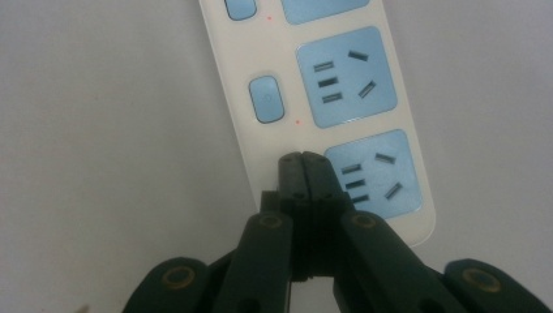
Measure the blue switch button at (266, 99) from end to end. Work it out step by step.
True size: about 1.8 cm
Edges: (261, 77), (272, 121)
Apparent size = sqrt((272 - 261)^2 + (121 - 77)^2) = 45 px
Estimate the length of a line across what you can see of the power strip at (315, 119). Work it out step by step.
True size: about 6.9 cm
Edges: (239, 140), (406, 96)
Apparent size = sqrt((406 - 239)^2 + (140 - 96)^2) = 173 px
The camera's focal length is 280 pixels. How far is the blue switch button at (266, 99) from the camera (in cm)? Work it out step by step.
Distance from the camera = focal length * true size / apparent size = 280 * 1.8 / 45 = 11.2 cm
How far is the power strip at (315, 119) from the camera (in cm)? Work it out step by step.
Distance from the camera = focal length * true size / apparent size = 280 * 6.9 / 173 = 11.2 cm
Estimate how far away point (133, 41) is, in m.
0.14
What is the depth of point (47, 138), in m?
0.14
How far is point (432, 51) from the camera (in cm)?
14.1
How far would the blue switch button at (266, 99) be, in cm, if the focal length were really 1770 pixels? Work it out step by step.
Distance from the camera = focal length * true size / apparent size = 1770 * 1.8 / 45 = 70.8 cm
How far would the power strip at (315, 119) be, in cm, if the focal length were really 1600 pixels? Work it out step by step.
Distance from the camera = focal length * true size / apparent size = 1600 * 6.9 / 173 = 63.8 cm
